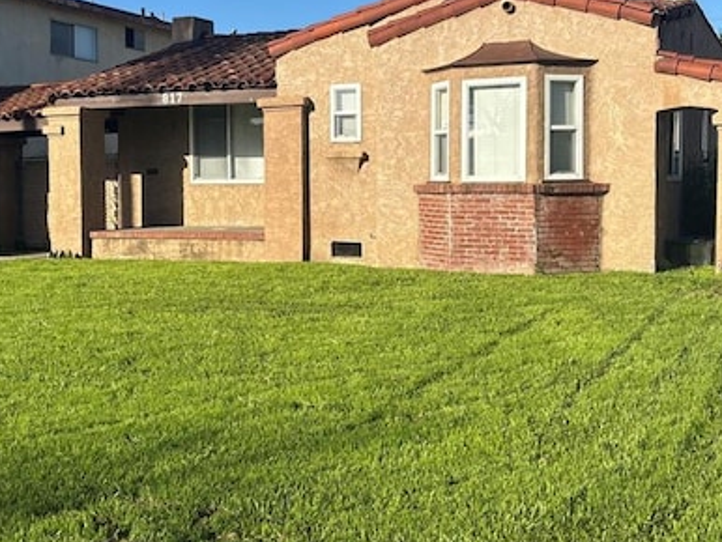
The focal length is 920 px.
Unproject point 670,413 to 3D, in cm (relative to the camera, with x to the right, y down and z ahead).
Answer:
(197, 91, 603)

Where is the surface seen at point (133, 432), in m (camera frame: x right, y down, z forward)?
(-1.40, 1.00, 5.72)

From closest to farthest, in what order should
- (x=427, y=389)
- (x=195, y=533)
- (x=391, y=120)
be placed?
(x=195, y=533)
(x=427, y=389)
(x=391, y=120)

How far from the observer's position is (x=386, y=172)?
14.9m

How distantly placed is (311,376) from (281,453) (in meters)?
1.83

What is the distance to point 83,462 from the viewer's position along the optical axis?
5188 millimetres

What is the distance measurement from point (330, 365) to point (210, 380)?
3.33 feet

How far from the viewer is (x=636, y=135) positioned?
13.2m

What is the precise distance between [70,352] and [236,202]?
1023 centimetres

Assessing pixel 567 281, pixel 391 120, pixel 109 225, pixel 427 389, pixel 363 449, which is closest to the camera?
pixel 363 449

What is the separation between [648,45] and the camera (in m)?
13.0

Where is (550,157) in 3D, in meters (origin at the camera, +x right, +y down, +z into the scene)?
(2.76, -1.65, 13.44)

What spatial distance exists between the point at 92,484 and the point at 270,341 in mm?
3783

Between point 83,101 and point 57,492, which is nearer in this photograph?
point 57,492

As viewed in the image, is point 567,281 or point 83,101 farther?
point 83,101

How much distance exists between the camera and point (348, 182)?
15.6 meters

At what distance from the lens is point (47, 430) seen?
5812 mm

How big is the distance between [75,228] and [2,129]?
281cm

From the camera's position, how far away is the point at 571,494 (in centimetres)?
464

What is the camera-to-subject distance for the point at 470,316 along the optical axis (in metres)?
9.74

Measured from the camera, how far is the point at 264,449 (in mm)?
5365

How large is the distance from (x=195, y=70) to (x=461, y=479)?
14.2 metres

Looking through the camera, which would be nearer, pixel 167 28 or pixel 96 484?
pixel 96 484
